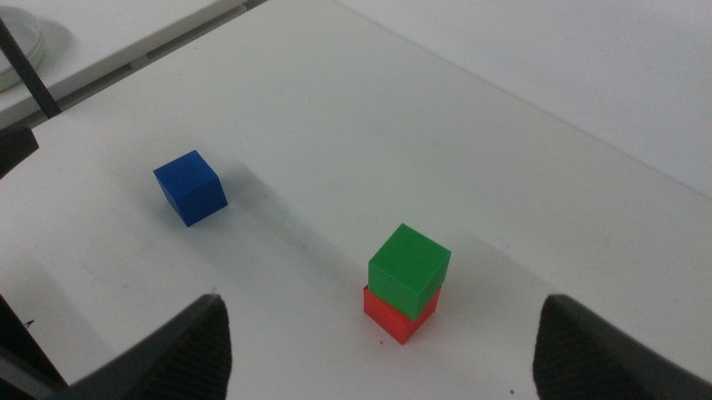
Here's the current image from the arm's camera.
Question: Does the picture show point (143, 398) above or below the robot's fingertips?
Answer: below

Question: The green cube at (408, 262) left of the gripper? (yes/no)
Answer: no

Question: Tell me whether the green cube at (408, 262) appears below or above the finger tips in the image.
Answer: above

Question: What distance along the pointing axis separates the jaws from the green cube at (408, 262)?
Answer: 26.0 cm

